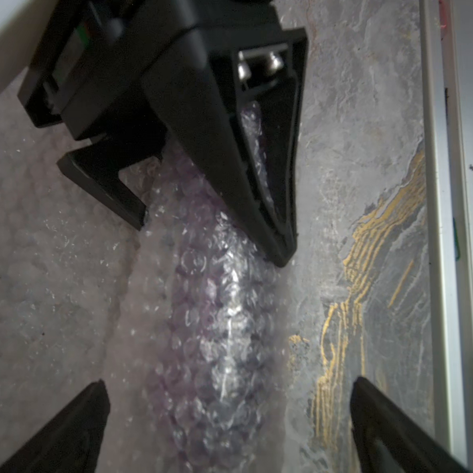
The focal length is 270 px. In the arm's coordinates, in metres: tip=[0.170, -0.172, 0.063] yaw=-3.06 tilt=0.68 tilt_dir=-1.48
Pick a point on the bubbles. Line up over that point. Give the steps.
Bubbles: at (217, 345)
Where the gripper would land: (228, 390)
Error right in the picture ≈ -0.004 m
Error up in the picture ≈ 0.014 m
Picture right, in the arm's axes = (cos(yaw), sin(yaw)) = (cos(-3.06), sin(-3.06)) = (-0.997, -0.082)
Picture up, in the arm's axes = (-sin(yaw), cos(yaw)) = (0.082, -0.997)
Move = error right × picture right + error up × picture up = -0.004 × (-0.997, -0.082) + 0.014 × (0.082, -0.997) = (0.005, -0.014) m
Goal = tip + move = (0.170, -0.172) + (0.005, -0.014) = (0.175, -0.186) m
Length of the move = √(0.005² + (-0.014)²) = 0.015 m
Already lined up (within 0.02 m)? 0.015 < 0.02, so yes
